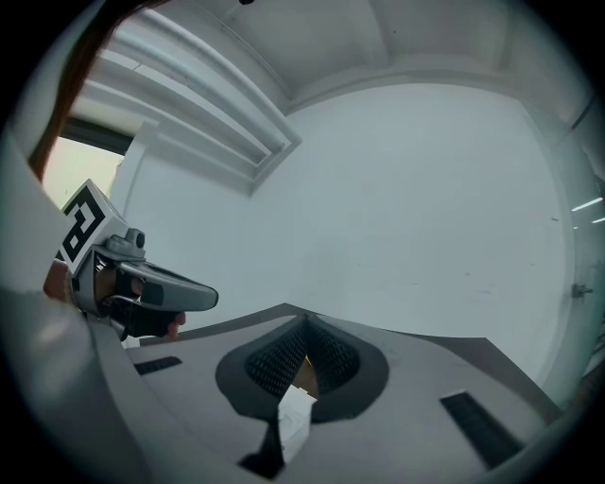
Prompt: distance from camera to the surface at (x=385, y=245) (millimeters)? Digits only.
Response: 708

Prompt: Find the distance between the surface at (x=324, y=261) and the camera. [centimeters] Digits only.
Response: 87.4

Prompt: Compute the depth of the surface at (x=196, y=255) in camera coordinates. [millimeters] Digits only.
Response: 980

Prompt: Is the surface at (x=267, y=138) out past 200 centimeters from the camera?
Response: no

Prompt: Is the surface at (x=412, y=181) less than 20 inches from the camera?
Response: no

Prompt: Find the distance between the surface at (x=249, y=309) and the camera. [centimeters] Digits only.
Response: 116.0

